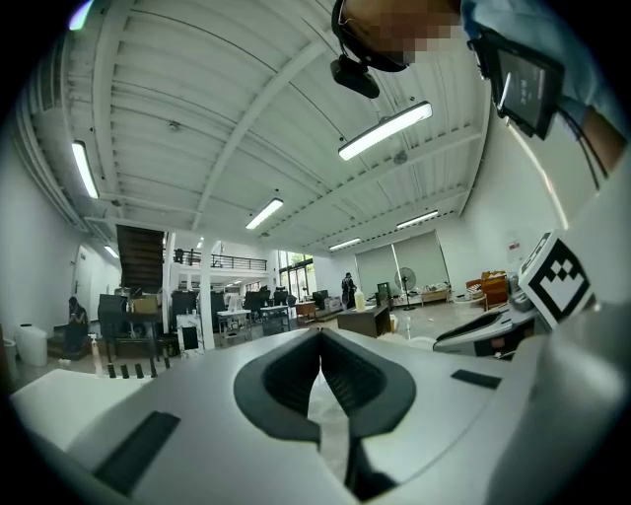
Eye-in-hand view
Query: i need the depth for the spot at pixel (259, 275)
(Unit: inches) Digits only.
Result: 241.3
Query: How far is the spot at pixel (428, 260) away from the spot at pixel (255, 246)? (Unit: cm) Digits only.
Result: 592.5
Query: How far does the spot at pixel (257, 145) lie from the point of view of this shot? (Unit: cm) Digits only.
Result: 160.8
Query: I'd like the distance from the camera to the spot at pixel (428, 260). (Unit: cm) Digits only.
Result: 471.7
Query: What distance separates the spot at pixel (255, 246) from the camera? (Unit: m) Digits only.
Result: 4.294
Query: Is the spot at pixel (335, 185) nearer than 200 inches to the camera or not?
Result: yes
